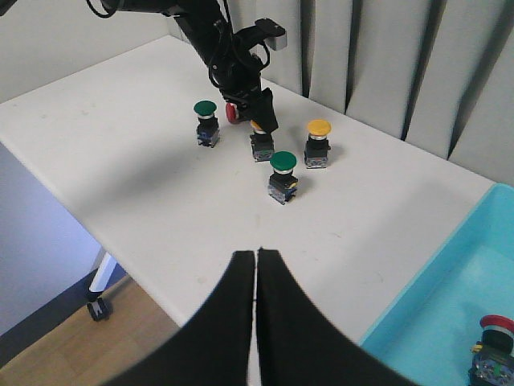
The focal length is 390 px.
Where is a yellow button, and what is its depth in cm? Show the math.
Pixel: (318, 128)
Edges: (307, 127), (330, 127)
Size in the image = 330 − 307 = 23 px
Actual size ≈ 3.6 cm
Depth = focal length × actual size / size in the image = 390 × 3.6 / 23 = 61.0 cm
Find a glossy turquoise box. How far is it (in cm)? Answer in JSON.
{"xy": [426, 334], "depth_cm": 45.2}
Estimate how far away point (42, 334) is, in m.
1.206
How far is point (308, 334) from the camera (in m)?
0.072
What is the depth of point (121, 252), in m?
0.552
